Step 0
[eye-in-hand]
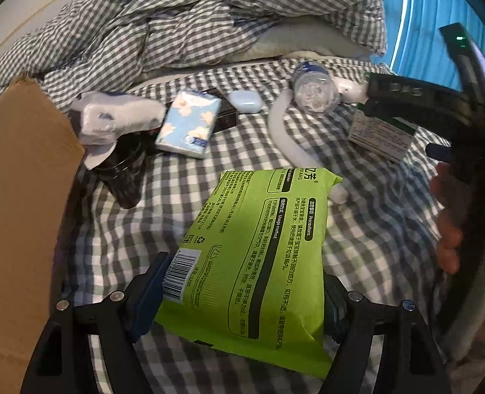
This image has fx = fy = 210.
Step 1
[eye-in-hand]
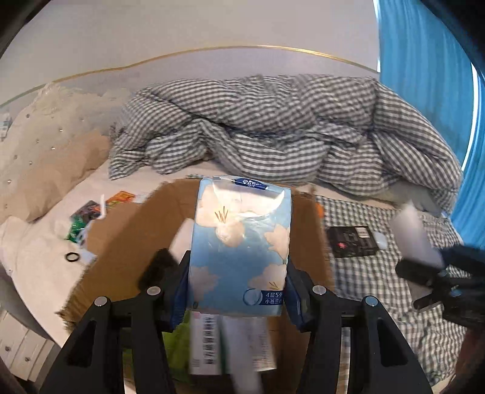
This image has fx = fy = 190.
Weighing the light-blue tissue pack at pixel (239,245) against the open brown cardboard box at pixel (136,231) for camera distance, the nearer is the light-blue tissue pack.
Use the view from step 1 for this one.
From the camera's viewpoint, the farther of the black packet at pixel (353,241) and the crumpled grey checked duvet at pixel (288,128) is the crumpled grey checked duvet.
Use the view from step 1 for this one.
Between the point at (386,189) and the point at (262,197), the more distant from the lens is the point at (386,189).
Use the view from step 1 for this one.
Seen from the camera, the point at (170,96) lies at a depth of 555 millimetres.
